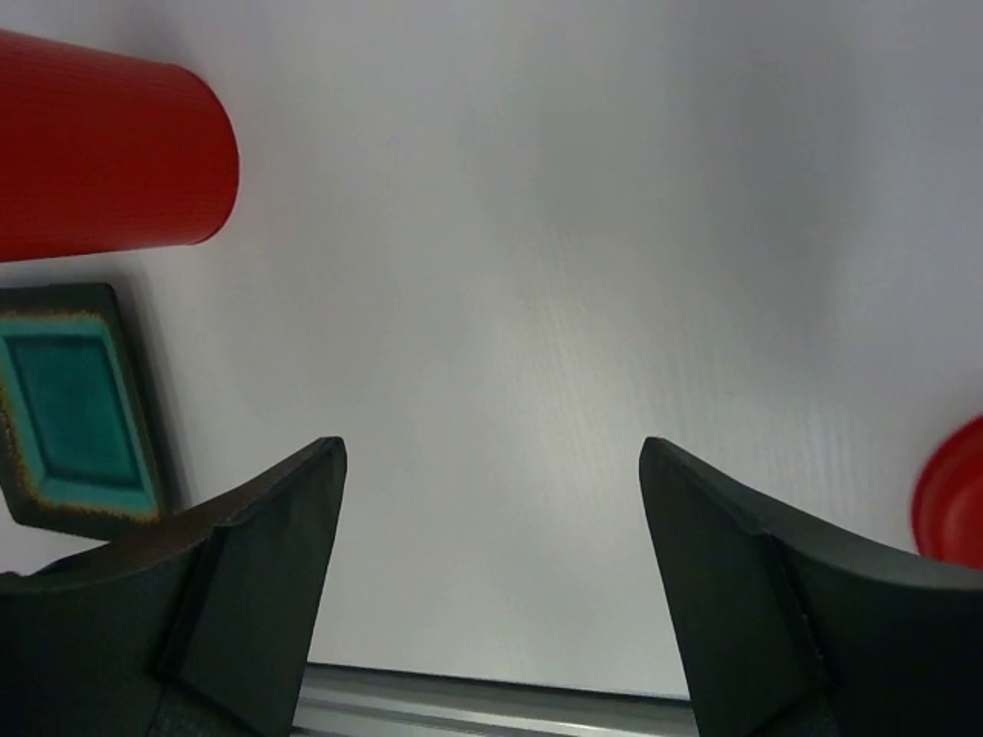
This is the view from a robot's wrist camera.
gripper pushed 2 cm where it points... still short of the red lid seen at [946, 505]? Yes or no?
Yes

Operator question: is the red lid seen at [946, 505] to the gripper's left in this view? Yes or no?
No

